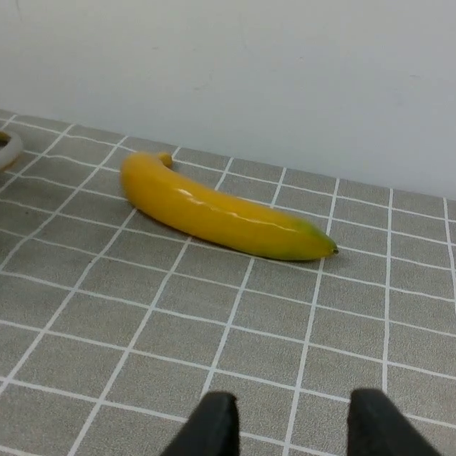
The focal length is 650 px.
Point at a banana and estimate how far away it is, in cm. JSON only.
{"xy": [213, 215], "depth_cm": 46.3}
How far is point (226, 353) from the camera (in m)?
0.382
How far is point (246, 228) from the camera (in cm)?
45.9
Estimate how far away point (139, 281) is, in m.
0.430
